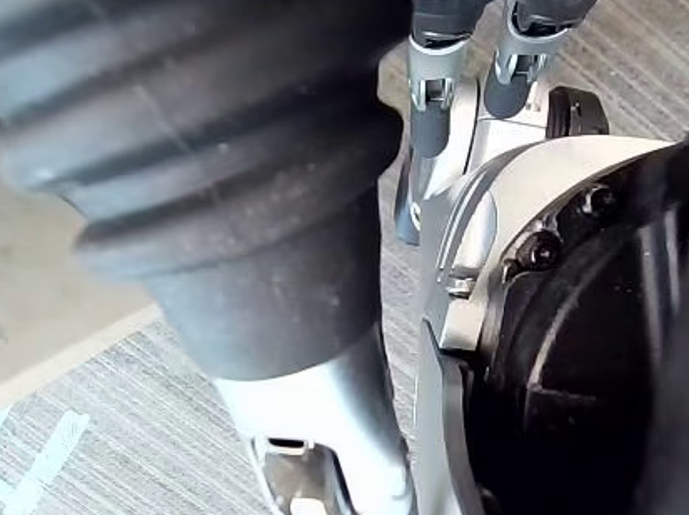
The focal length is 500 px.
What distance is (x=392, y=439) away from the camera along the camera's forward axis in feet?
0.23

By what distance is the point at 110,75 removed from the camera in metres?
0.05

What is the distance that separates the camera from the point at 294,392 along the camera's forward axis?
0.06m

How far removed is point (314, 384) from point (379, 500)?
0.02m

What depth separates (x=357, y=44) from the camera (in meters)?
0.05

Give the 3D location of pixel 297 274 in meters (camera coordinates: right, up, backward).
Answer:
(-0.005, -0.002, -0.055)

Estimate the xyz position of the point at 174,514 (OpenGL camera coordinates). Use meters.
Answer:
(-0.236, -0.359, -0.692)

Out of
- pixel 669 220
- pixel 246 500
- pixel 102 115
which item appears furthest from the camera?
pixel 246 500

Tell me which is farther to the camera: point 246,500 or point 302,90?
point 246,500

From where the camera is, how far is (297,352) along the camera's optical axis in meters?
0.06

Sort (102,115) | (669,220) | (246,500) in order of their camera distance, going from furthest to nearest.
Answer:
(246,500) → (669,220) → (102,115)

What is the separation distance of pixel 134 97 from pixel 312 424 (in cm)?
4.2

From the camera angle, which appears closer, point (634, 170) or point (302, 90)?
point (302, 90)

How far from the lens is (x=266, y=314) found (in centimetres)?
5.5

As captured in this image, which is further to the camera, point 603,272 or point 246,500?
point 246,500

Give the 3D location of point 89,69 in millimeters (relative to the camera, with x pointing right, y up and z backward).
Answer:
(-23, 17, -47)

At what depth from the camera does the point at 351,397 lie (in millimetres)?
63

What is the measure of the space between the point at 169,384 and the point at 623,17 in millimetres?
659

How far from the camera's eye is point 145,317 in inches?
22.09

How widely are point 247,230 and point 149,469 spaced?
29.48 inches

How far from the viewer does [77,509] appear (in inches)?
28.66
